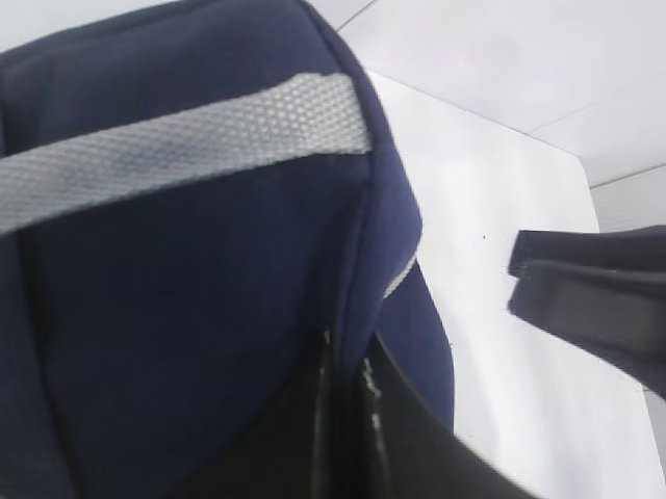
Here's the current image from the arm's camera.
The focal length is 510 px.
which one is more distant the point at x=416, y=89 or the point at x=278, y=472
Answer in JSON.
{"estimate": "point at x=416, y=89"}
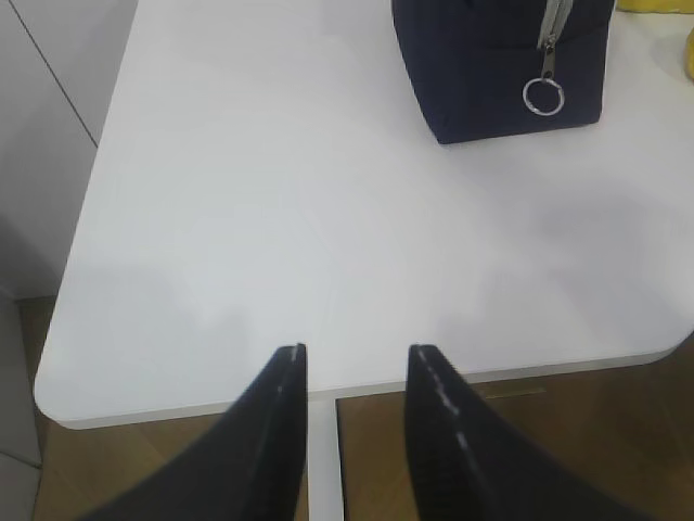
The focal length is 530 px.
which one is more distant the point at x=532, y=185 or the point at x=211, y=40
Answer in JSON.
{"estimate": "point at x=211, y=40"}
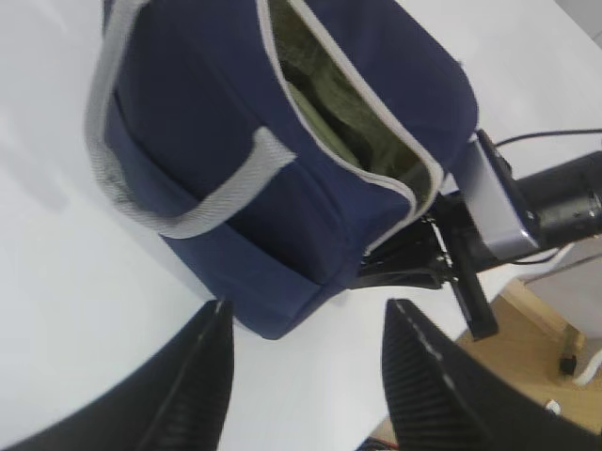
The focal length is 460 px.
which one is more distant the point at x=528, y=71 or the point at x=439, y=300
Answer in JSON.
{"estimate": "point at x=528, y=71"}
